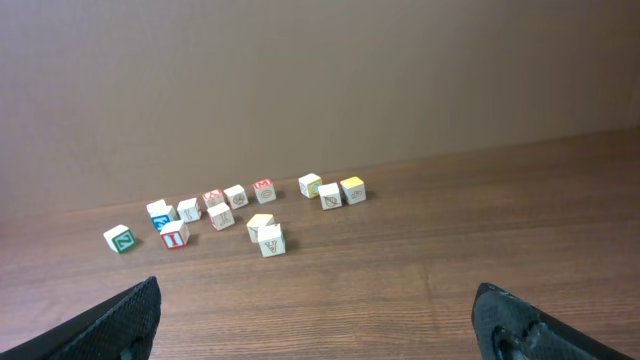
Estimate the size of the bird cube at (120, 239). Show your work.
Actual span ≈ 4.0 cm
Endpoints: (114, 227), (126, 249)
Span in the image = √((126 − 114)² + (249 − 227)²) = 25 px
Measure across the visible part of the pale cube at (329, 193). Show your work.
Actual span ≈ 3.9 cm
Endpoints: (327, 184), (333, 208)
Span in the image = √((333 − 327)² + (208 − 184)²) = 25 px
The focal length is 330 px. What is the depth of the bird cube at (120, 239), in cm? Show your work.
Depth = focal length × actual span / span in the image = 330 × 4.0 / 25 = 52.8 cm
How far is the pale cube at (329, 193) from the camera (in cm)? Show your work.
Depth = focal length × actual span / span in the image = 330 × 3.9 / 25 = 51.5 cm
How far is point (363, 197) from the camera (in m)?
0.517
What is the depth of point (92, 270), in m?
0.479
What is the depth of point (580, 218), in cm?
38.3
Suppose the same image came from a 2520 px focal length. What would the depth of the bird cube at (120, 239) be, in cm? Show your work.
Depth = focal length × actual span / span in the image = 2520 × 4.0 / 25 = 403.2 cm
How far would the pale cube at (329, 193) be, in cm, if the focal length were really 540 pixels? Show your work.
Depth = focal length × actual span / span in the image = 540 × 3.9 / 25 = 84.2 cm
